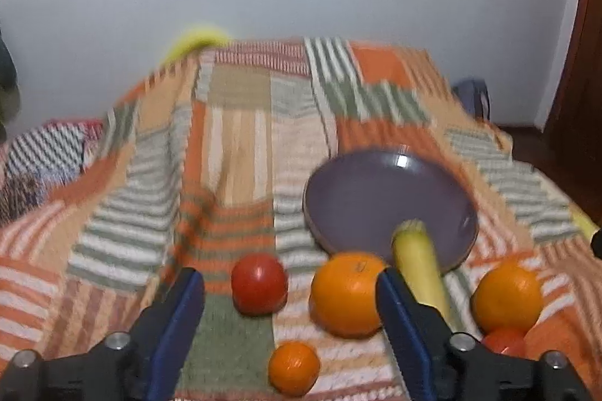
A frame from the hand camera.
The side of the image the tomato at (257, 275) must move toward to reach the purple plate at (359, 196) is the right.
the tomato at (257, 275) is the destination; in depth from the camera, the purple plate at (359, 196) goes closer
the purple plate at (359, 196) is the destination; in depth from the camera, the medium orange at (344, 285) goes farther
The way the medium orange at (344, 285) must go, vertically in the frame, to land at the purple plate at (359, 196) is up.
